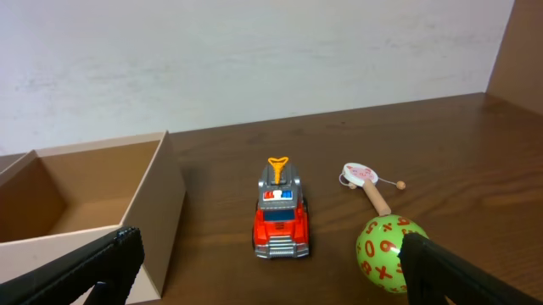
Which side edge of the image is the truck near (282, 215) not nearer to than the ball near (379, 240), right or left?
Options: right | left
right
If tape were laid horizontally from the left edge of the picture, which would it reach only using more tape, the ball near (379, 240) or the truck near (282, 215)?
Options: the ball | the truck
the ball
